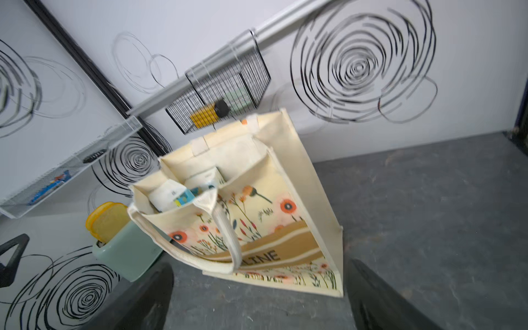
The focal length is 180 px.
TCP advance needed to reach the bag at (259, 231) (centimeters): 15.1
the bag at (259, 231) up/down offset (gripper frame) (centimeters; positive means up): -12.8
